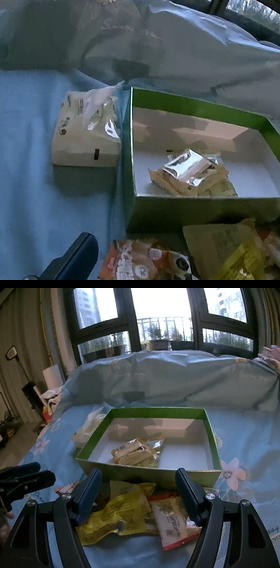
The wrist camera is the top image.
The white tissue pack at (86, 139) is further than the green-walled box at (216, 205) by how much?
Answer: approximately 0.059 m
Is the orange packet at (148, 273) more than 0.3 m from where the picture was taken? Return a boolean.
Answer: false
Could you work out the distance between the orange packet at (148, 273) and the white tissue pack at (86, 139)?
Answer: approximately 0.168 m
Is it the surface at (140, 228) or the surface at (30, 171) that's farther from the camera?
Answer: the surface at (30, 171)
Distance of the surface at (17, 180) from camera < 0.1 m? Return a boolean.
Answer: false
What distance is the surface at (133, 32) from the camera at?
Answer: approximately 0.503 m
